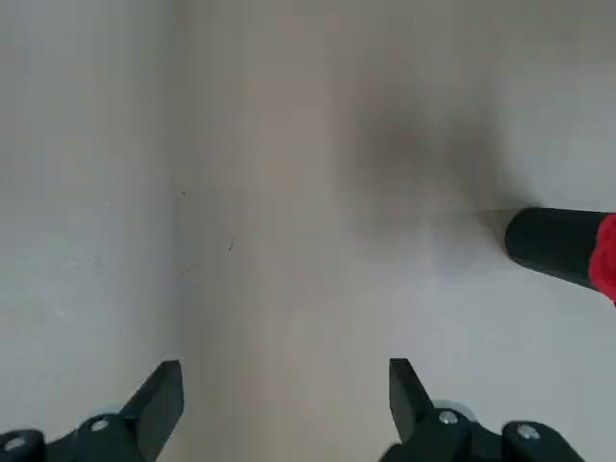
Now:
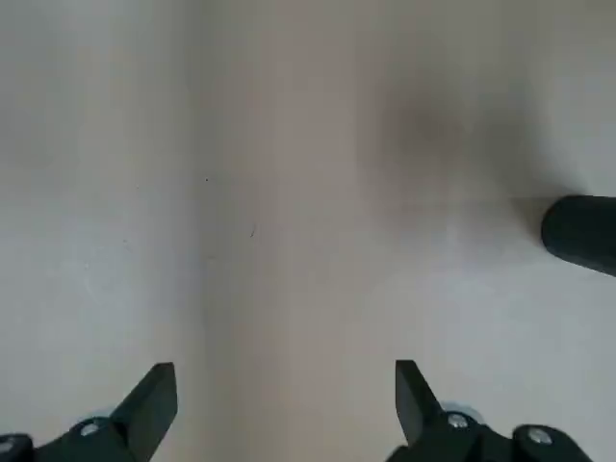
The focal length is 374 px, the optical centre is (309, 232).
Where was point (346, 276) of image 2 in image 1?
[323, 288]
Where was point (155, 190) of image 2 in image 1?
[129, 203]
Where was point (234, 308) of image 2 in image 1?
[211, 322]
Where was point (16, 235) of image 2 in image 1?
out of view
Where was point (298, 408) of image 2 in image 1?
[277, 421]
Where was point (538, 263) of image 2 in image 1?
[502, 271]
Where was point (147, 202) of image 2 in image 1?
[121, 216]
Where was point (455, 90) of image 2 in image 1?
[425, 110]
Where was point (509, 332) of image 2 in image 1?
[478, 338]
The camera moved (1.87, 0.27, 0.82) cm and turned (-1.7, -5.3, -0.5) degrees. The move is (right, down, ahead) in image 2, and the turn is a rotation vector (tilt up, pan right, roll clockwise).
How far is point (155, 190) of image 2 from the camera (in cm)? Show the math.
In image 1: (129, 203)
Lens distortion: small
Without the rotation = (129, 203) rotated by (1.7, 5.3, 0.5) degrees = (170, 192)
Shift in x = 170 - 155 = 15 px
Pixels from centre = 170 - 309 = -139 px
Depth = (focal length * move right - pixels from centre * move ahead) / shift = (374 * 1.87 - (-139) * 0.82) / 15 = (699.38 - (-113.98)) / 15 = 813.36 / 15 = 54.2 cm
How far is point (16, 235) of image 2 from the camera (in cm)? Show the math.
In image 1: out of view, so can't triangulate
Depth ≈ 54.9 cm
